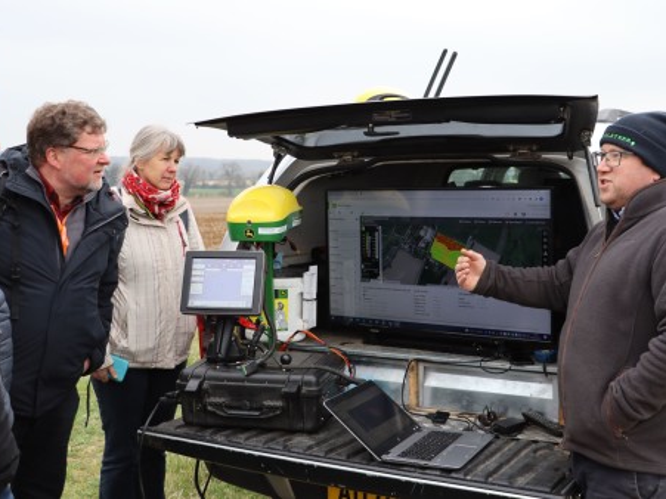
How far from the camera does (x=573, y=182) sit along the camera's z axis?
11.6 feet

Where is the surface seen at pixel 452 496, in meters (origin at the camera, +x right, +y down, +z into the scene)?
(0.39, 0.80, 2.57)

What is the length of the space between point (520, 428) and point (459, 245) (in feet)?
2.83

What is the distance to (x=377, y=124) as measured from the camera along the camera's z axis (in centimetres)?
311

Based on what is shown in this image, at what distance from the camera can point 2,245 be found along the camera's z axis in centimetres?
305

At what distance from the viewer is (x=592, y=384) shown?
8.16 feet

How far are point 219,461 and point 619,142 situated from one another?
1.84 meters

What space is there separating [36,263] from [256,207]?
0.97 meters

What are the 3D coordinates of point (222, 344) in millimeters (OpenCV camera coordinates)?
(-469, 403, 3363)

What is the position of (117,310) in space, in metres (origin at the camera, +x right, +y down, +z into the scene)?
(-1.02, 0.29, 3.76)

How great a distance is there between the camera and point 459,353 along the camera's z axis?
3.56 m

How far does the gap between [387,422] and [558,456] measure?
65cm

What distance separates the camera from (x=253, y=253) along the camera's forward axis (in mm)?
3349

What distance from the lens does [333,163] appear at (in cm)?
383

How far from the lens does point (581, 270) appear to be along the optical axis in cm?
277

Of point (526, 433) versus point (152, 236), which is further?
point (152, 236)

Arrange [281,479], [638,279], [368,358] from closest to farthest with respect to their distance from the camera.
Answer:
[638,279] → [281,479] → [368,358]

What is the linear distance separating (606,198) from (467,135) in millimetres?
783

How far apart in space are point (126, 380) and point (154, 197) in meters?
0.88

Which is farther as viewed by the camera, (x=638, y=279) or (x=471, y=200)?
(x=471, y=200)

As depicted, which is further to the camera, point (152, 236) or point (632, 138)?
point (152, 236)

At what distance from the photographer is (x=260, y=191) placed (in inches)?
142

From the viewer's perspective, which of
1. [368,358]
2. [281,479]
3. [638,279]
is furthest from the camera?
[368,358]
